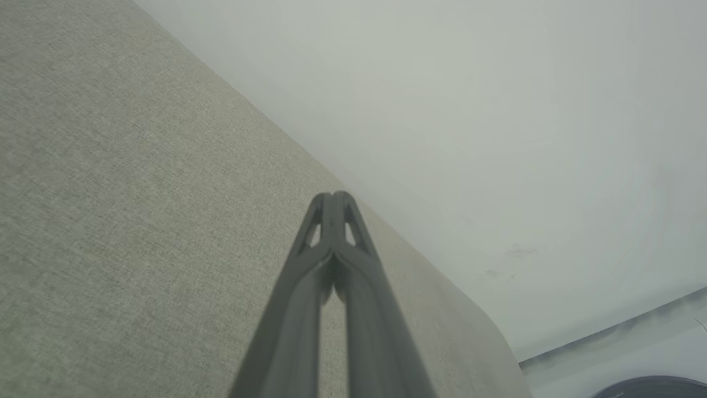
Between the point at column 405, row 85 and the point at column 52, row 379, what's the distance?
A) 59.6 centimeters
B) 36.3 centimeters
A)

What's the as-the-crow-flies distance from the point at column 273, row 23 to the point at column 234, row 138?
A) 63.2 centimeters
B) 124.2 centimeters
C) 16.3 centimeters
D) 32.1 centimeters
D)

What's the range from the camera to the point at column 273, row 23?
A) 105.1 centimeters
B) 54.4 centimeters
B)

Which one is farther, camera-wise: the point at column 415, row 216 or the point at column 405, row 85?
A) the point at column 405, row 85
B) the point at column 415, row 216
B)

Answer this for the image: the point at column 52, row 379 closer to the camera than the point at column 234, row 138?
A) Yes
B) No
A)

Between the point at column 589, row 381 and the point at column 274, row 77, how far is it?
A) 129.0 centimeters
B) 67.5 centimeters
A)

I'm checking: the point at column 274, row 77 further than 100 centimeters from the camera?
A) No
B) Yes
A)

